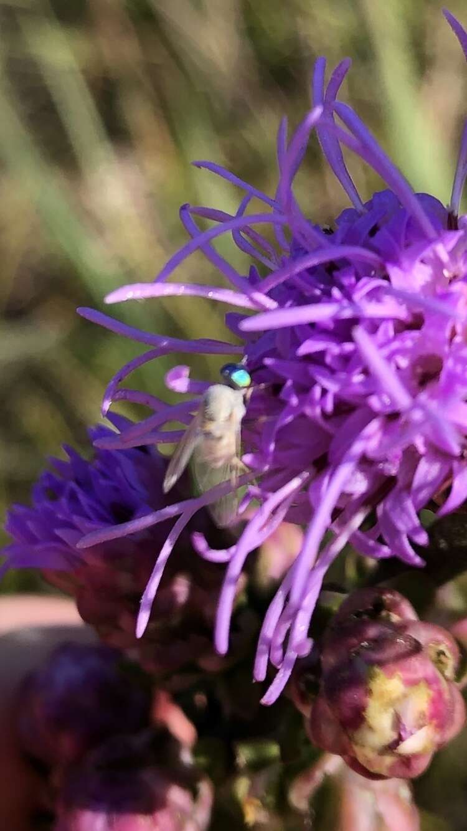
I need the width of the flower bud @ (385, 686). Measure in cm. 0.8
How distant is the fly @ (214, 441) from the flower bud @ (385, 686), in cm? 1.8
